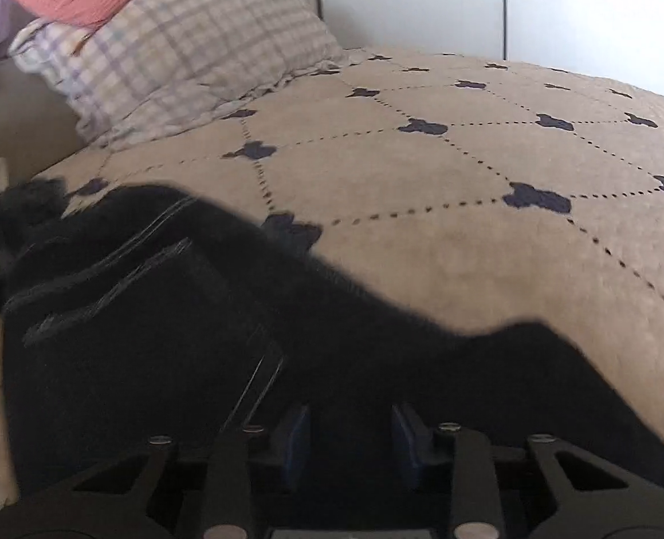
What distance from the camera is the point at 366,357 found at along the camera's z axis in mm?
169

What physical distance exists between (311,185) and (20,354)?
0.260 m

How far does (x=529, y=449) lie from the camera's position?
0.248 ft

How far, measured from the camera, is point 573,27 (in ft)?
3.761

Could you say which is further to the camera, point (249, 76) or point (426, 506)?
point (249, 76)

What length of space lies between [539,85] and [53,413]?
34.68 inches

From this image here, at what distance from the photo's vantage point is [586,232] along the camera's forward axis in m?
0.270

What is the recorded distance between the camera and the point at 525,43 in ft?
4.192

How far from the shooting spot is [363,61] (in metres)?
0.976

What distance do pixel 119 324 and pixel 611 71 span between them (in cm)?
163.0

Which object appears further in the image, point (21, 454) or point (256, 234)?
point (256, 234)

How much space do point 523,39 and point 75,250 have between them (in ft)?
5.147

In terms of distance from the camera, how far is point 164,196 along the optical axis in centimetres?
26.7

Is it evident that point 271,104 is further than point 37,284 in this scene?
Yes

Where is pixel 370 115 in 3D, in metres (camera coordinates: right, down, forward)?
(0.050, -0.205, 0.541)

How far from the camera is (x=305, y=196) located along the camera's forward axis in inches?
13.45

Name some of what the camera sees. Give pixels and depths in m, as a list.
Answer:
- bed (470, 159): 0.390 m

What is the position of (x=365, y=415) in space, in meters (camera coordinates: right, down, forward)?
(0.012, 0.053, 0.149)
